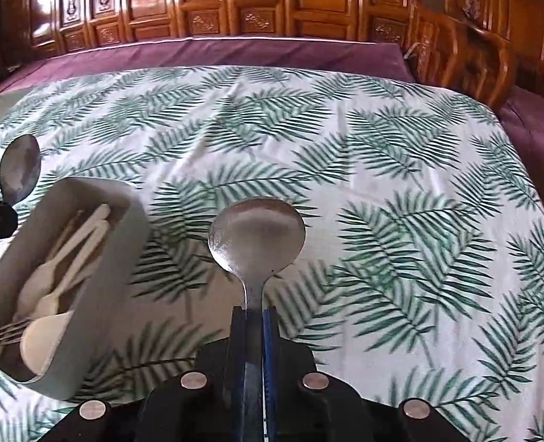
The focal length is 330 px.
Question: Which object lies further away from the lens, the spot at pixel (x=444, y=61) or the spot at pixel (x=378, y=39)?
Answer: The spot at pixel (x=378, y=39)

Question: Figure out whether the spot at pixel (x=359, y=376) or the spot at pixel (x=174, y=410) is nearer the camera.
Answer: The spot at pixel (x=174, y=410)

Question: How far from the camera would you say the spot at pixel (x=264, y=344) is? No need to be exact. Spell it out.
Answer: Ten centimetres

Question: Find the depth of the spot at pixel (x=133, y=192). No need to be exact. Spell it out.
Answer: Twenty-nine centimetres

